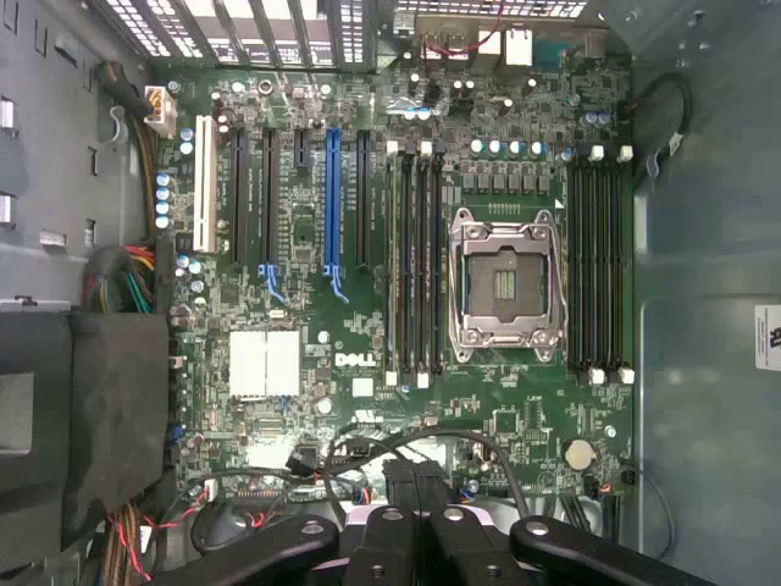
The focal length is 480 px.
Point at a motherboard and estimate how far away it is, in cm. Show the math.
Location: (403, 238)
Edges: (176, 279), (632, 275)
Size in pixels = √((632 − 176)² + (279 − 275)²) = 456 px
True size ≈ 30.6 cm
Distance = focal length × true size ÷ size in pixels = 480 × 30.6 ÷ 456 = 32.2 cm
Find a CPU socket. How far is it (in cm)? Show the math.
Location: (508, 304)
Edges: (508, 222), (508, 347)
Size in pixels = 347 − 222 = 125 px
True size ≈ 8.4 cm
Distance = focal length × true size ÷ size in pixels = 480 × 8.4 ÷ 125 = 32.3 cm
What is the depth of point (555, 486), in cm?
32.7
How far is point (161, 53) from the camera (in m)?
0.301
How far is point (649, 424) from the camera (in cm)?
31.5
